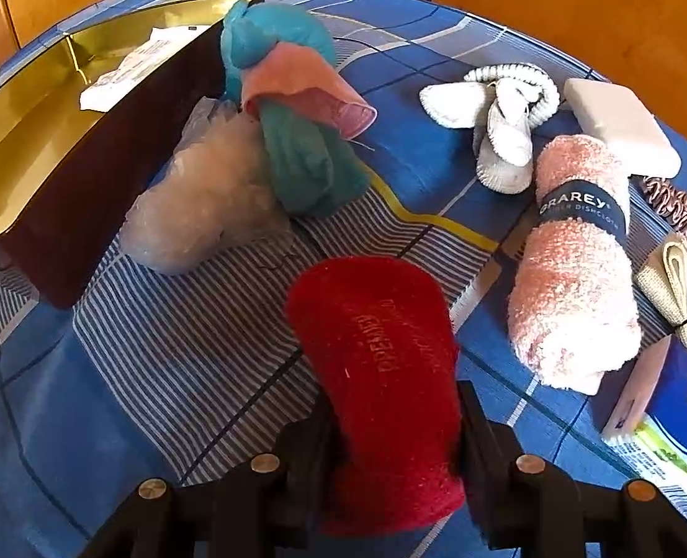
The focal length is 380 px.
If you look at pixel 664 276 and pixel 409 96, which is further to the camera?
pixel 409 96

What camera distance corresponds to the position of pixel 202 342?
137 millimetres

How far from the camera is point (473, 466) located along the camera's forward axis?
7.8 cm

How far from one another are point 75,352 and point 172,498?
3.86 inches

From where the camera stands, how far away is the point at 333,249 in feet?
0.528

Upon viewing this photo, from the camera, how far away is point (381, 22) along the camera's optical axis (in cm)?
30.6

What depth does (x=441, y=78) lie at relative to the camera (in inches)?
9.33

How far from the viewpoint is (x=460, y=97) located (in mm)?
178

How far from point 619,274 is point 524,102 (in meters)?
0.117

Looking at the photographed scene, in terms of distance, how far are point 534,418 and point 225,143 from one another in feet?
0.524

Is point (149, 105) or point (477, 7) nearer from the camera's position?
point (149, 105)

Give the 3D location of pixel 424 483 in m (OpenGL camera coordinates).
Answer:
(0.019, -0.052, -0.085)

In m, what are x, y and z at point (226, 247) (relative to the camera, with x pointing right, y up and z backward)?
(-0.048, 0.013, -0.150)

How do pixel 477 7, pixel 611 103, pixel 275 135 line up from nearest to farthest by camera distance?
pixel 275 135, pixel 611 103, pixel 477 7

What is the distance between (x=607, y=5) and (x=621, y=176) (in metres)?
0.265

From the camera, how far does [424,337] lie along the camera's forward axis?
0.105m

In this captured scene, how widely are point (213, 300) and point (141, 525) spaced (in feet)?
0.319

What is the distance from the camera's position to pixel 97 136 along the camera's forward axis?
0.447 feet

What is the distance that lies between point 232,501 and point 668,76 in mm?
445

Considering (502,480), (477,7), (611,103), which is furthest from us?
(477,7)

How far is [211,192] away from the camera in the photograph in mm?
135

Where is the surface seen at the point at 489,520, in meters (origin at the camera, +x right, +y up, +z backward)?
(0.027, -0.048, -0.061)

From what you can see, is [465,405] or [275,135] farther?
[275,135]
